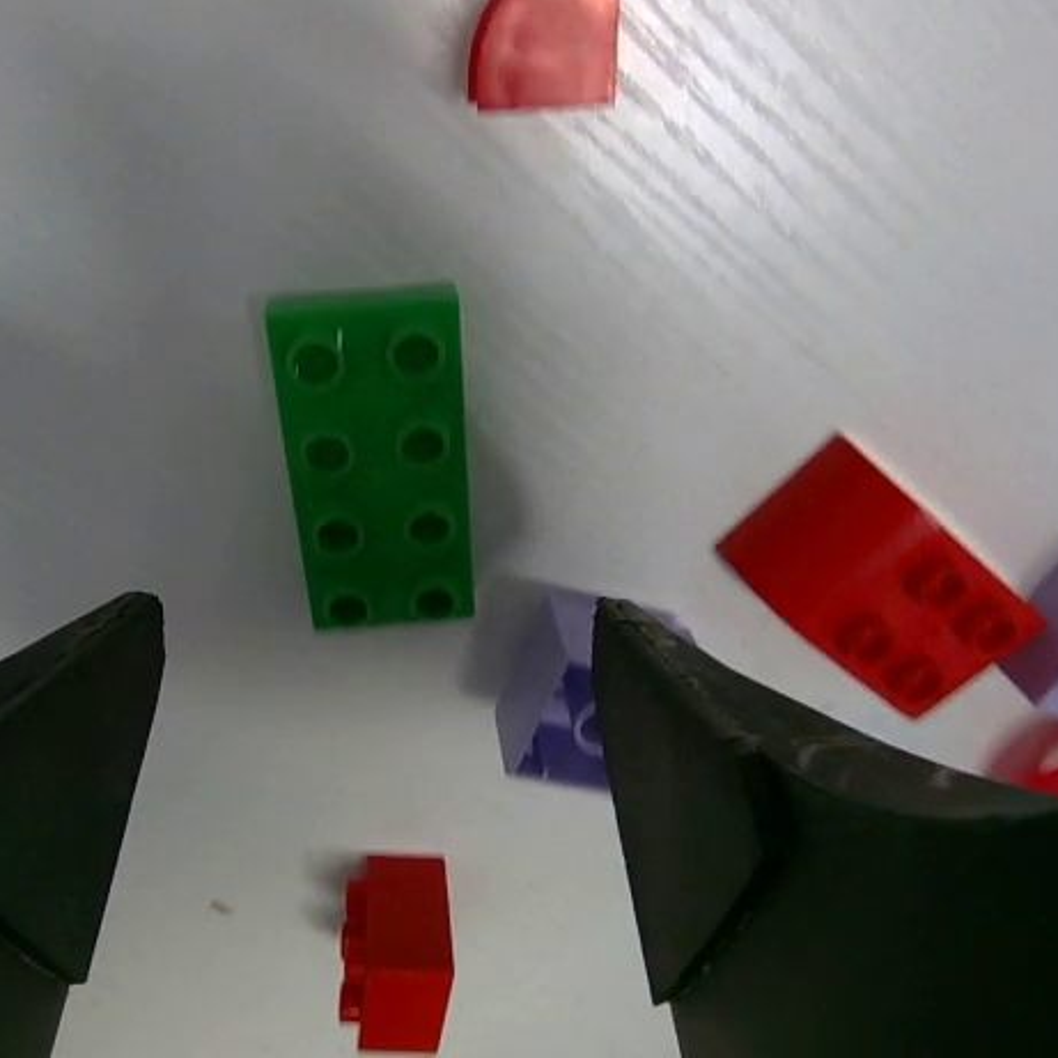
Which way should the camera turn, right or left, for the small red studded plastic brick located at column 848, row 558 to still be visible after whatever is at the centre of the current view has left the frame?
right
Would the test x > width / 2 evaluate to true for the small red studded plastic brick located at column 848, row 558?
yes
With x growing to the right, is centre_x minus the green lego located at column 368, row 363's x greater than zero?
yes
